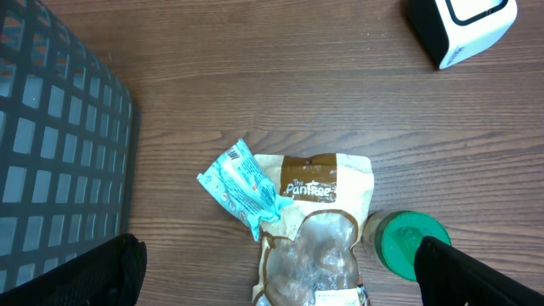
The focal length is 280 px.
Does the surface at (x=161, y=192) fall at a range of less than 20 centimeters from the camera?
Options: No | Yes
No
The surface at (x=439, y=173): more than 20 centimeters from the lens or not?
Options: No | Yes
Yes
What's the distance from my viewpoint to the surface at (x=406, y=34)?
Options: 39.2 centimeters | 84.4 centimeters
39.2 centimeters
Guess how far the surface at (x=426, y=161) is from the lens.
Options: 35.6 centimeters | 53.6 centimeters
35.6 centimeters
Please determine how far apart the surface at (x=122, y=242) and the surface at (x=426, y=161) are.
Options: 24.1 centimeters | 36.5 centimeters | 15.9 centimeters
36.5 centimeters
